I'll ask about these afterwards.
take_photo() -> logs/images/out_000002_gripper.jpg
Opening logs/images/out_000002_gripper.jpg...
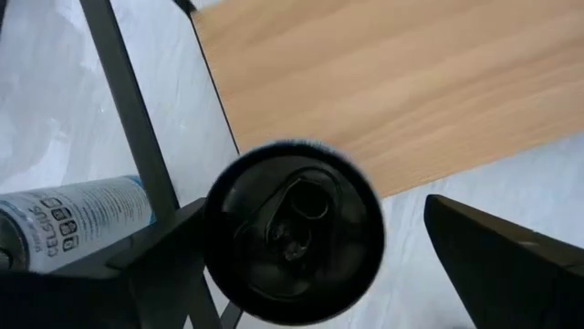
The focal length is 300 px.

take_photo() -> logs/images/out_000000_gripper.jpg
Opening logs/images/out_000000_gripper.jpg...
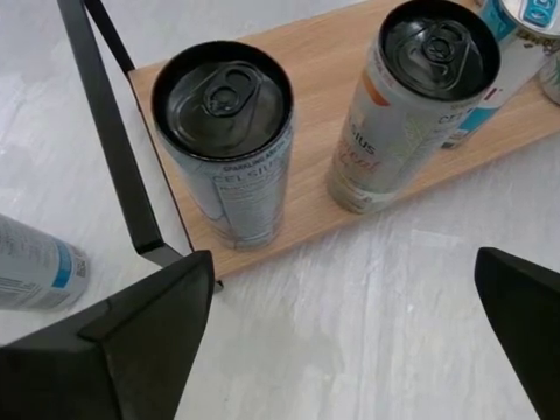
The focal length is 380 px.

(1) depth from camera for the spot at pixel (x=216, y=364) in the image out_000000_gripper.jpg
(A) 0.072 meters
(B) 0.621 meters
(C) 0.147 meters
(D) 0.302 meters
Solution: (D) 0.302 meters
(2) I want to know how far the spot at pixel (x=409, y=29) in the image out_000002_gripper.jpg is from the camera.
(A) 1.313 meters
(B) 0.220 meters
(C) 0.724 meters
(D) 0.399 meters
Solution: (B) 0.220 meters
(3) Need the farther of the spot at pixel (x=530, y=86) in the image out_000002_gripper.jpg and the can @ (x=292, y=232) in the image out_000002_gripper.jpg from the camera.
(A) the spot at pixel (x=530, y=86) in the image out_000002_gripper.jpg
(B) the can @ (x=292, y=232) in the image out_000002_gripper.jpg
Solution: (A) the spot at pixel (x=530, y=86) in the image out_000002_gripper.jpg
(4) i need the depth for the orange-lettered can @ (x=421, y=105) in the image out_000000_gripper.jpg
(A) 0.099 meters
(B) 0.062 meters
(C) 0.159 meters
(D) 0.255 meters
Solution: (C) 0.159 meters
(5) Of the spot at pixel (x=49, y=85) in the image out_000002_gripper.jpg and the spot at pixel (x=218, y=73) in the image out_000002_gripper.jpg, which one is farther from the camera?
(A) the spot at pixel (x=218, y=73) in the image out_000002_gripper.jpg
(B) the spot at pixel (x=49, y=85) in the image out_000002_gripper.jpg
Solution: (B) the spot at pixel (x=49, y=85) in the image out_000002_gripper.jpg
